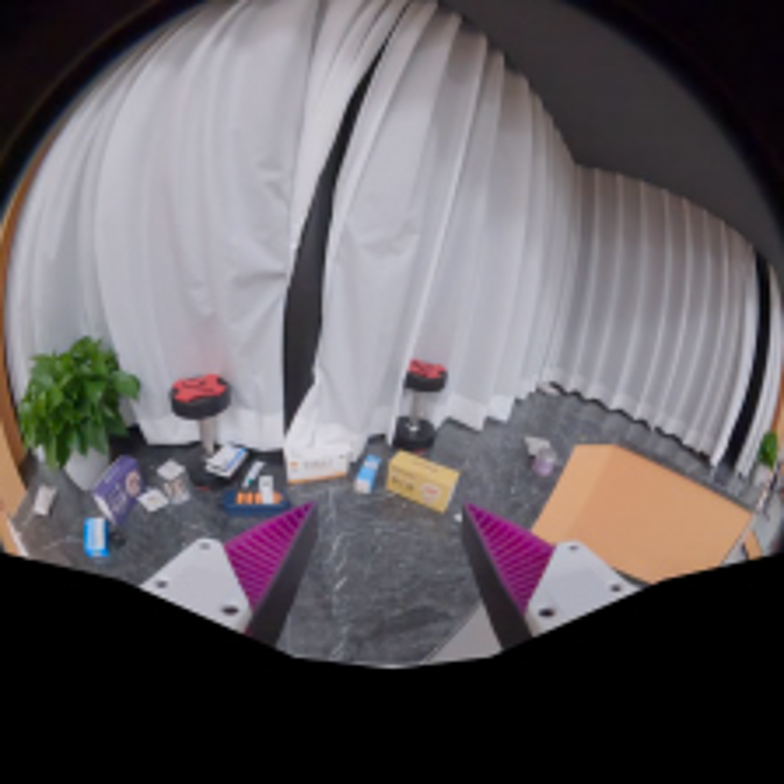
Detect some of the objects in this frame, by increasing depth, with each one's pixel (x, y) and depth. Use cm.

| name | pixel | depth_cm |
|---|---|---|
| red and black stool | [201, 400] | 59.4 |
| blue and white box | [225, 463] | 68.4 |
| yellow cardboard box | [428, 484] | 74.0 |
| white box | [316, 463] | 78.5 |
| blue and white box | [369, 470] | 81.5 |
| white curtain | [449, 246] | 84.0 |
| red and black stool | [414, 432] | 102.4 |

